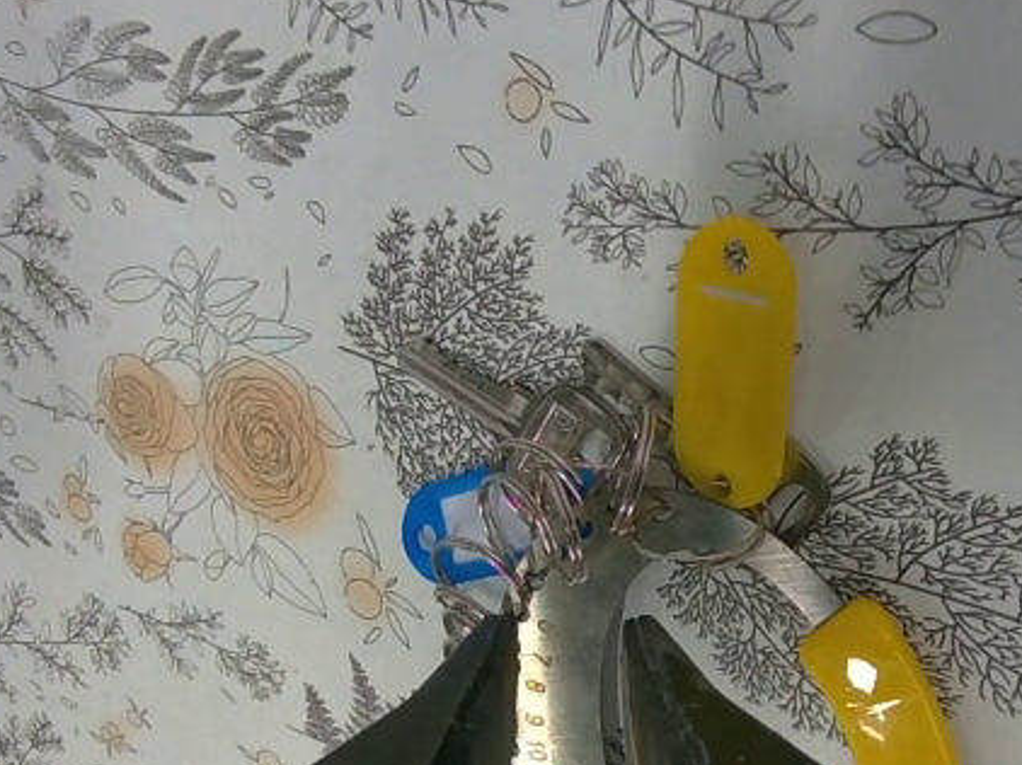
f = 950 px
The breadth of the yellow tag near column 737, row 303 is about 19 mm.
The real-world length of the yellow tag near column 737, row 303 comes to approximately 49 mm.
The camera's distance to the yellow tag near column 737, row 303 comes out to 151 mm.
